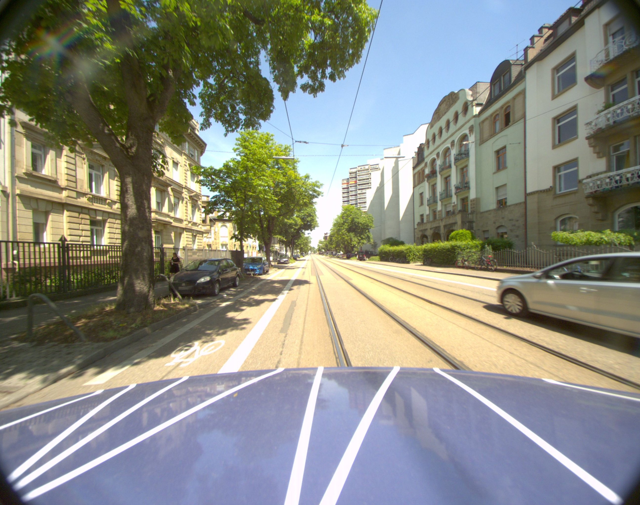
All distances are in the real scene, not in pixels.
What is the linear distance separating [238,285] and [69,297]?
19.3 ft

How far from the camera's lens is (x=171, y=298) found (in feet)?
26.4

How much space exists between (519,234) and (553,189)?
13.1ft

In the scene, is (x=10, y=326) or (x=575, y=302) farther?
(x=10, y=326)

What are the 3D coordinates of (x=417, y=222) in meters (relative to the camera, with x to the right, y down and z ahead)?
(15.83, -5.34, 36.82)

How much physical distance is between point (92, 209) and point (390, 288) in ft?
62.8

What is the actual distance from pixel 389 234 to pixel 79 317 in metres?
51.9

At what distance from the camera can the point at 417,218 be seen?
36.8m

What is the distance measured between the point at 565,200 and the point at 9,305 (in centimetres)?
2773

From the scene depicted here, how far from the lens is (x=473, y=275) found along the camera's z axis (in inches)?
536

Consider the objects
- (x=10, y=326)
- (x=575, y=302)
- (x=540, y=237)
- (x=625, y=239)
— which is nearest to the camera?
(x=575, y=302)

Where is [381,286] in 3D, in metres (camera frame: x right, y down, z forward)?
(2.84, 1.49, 10.57)

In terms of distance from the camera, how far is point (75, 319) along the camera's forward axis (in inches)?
219

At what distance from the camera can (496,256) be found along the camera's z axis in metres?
17.8

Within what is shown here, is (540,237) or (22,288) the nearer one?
(22,288)

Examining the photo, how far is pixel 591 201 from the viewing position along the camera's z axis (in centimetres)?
1306

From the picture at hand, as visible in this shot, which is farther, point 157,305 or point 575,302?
point 157,305

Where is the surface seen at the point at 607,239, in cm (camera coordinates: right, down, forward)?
(1262, -67, 992)

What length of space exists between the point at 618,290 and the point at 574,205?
1737cm

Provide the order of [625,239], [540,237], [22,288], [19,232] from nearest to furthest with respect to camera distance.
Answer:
[22,288], [625,239], [19,232], [540,237]

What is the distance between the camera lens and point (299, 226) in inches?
1891

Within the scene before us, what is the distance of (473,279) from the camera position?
12565mm

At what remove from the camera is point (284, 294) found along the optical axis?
370 inches
